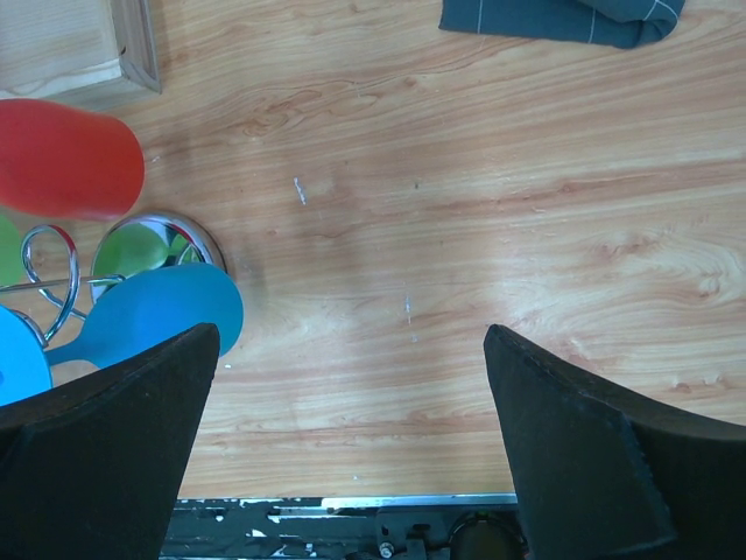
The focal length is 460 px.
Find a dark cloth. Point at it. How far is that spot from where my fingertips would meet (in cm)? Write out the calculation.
Where the fingertips would meet: at (349, 336), depth ≈ 14.9 cm
Dark cloth: at (625, 23), depth ≈ 34.0 cm
Ahead = object depth − fingertip depth = 34.0 − 14.9 = 19.1 cm
Right of the fingertips ≈ 20.1 cm
Down from the fingertips ≈ -21.1 cm
Straight-line distance = √(ahead² + right² + down²) = √(19.1² + 20.1² + (-21.1)²) = 34.8 cm
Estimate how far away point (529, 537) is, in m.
0.110
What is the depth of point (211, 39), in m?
0.427
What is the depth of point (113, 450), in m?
0.089
